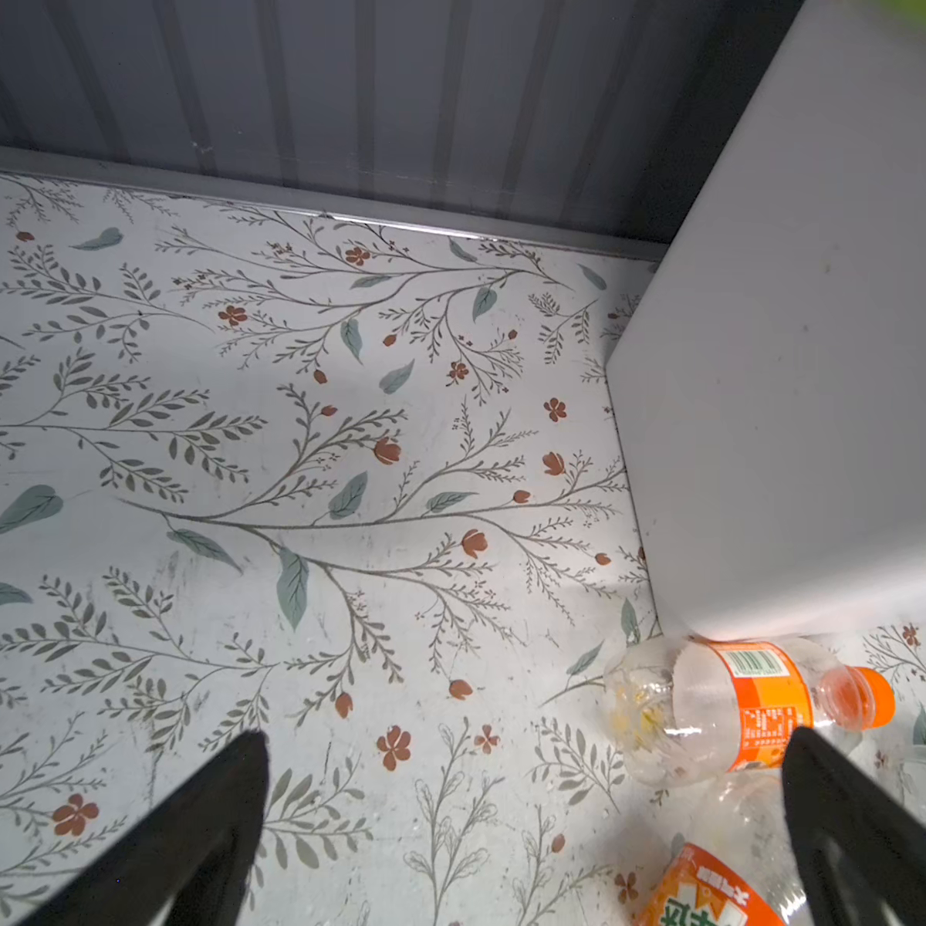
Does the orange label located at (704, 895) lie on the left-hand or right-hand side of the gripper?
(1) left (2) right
(2)
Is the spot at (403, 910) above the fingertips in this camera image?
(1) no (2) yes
(1)
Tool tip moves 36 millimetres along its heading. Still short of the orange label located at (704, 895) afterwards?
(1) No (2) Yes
(2)
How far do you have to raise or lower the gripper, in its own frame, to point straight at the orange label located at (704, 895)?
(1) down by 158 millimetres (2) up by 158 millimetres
(1)
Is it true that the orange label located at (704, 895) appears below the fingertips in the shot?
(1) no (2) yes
(2)
